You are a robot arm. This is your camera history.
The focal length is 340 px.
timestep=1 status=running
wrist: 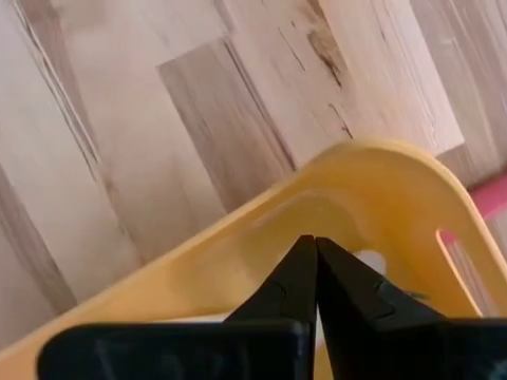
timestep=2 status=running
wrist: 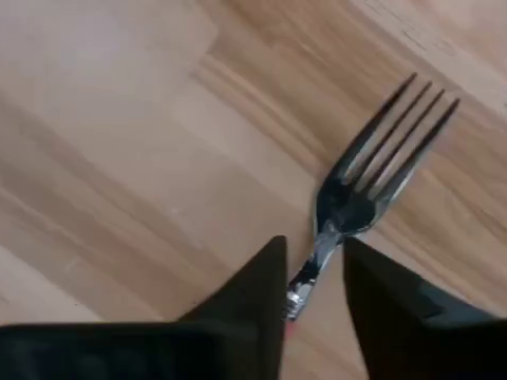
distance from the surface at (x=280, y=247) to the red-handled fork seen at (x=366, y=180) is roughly 0.056 m
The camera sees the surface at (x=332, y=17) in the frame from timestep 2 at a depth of 0.128 m.
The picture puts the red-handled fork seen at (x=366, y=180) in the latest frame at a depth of 0.131 m.
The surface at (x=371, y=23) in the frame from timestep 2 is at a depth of 0.126 m.
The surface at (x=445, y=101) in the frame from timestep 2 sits 0.124 m from the camera.
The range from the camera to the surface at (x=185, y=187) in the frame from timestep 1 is 0.177 m.
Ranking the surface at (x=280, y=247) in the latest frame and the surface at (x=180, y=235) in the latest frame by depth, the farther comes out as the surface at (x=180, y=235) in the latest frame.
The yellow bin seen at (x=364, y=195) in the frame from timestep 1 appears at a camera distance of 0.165 m.
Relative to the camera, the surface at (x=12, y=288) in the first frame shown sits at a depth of 0.182 m.
